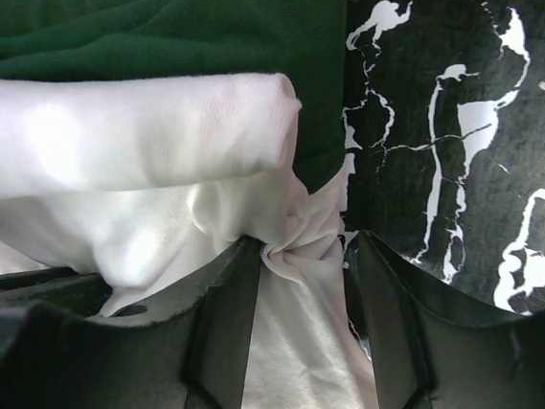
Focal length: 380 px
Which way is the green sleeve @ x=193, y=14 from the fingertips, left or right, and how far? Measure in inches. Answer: left 1.3 inches
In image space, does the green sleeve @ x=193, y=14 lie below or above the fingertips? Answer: above
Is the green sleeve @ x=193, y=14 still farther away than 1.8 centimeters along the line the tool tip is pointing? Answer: yep
